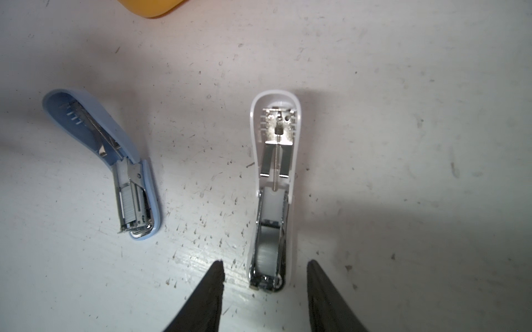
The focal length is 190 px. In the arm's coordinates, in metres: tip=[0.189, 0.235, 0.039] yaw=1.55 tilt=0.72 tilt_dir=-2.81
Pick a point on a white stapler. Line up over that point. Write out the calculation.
White stapler: pixel (275, 172)
Spot straight below the gripper: (270, 261)
Offset right in the picture: about 0.005 m
Offset up in the picture: about 0.048 m
Picture right, in the arm's axes = (cos(yaw), sin(yaw)) = (cos(1.55), sin(1.55)) = (0.021, 1.000)
Picture up, in the arm's axes = (-sin(yaw), cos(yaw)) = (-1.000, 0.021)
Move = offset right * picture right + offset up * picture up = 0.005 * (0.021, 1.000) + 0.048 * (-1.000, 0.021) = (-0.048, 0.006) m
Goal = tip + move = (0.189, 0.235) + (-0.048, 0.006) = (0.141, 0.241) m
Length of the move = sqrt((-0.048)^2 + 0.006^2) = 0.048 m
Already lined up (within 0.02 m)? 0.048 >= 0.02, so no
